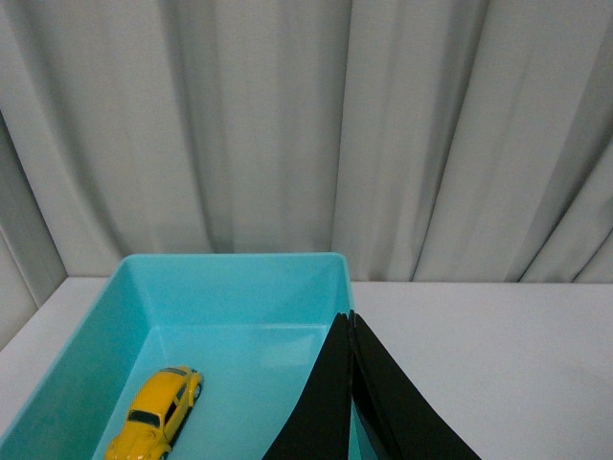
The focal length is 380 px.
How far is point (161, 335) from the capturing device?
448 millimetres

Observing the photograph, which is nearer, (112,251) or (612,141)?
(612,141)

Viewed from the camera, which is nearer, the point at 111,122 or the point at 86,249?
the point at 111,122

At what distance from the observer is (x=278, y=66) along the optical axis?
0.375 m

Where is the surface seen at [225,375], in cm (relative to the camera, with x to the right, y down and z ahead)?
(-8.5, 14.8, 40.3)

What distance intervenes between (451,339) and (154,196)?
1.294 feet

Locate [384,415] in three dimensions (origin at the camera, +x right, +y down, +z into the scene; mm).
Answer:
(14, 31, 66)

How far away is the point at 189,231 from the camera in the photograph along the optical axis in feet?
1.579

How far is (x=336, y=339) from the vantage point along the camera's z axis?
8.5 centimetres

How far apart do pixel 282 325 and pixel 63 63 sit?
36.6cm

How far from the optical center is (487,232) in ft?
1.598

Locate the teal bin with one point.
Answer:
(230,267)

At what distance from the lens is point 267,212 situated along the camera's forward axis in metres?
0.472

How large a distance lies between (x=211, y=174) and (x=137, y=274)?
0.142 metres

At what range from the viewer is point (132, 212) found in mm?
474

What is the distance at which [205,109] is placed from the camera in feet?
1.374

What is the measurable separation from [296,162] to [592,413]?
15.84 inches
